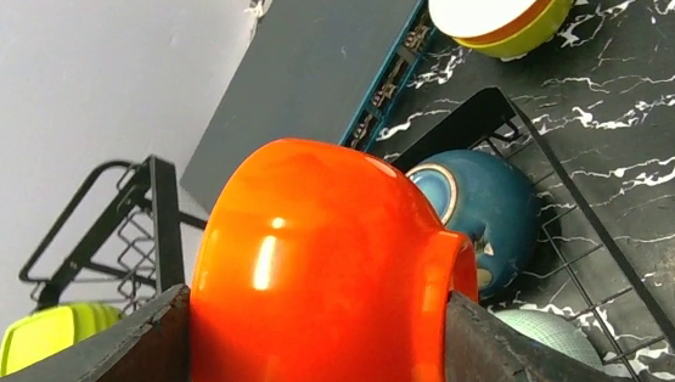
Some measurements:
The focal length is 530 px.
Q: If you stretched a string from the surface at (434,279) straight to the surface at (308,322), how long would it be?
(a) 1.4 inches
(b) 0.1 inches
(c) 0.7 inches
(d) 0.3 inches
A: a
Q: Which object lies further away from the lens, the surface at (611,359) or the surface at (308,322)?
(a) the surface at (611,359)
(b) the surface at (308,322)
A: a
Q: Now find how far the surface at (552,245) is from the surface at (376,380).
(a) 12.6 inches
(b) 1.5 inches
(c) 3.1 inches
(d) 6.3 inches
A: a
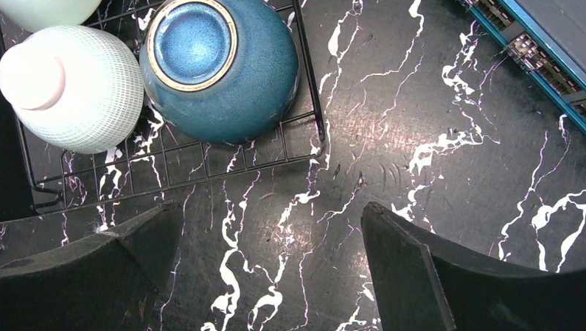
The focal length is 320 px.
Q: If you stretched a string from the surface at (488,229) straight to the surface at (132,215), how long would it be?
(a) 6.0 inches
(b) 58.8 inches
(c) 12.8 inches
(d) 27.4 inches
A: c
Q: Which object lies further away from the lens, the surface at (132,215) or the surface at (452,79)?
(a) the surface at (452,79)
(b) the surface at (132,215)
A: b
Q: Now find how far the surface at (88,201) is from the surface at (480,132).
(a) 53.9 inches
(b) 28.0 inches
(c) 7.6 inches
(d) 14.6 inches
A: d
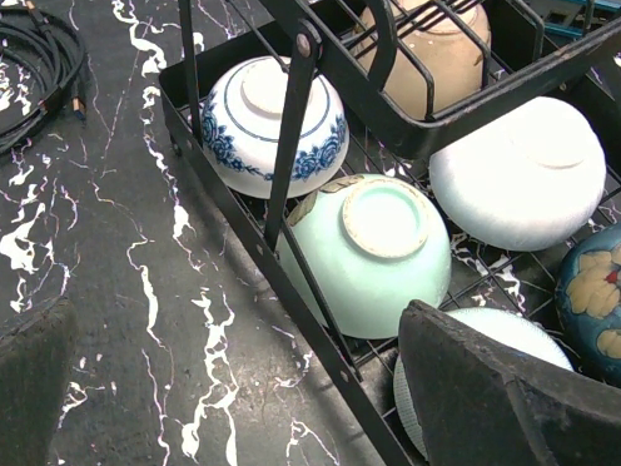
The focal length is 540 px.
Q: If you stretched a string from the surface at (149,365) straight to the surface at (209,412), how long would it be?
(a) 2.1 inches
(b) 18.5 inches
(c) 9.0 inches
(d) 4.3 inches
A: a
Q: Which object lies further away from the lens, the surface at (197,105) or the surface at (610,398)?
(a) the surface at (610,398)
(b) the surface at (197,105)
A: b
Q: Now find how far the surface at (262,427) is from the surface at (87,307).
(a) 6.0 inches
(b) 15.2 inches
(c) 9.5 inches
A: a
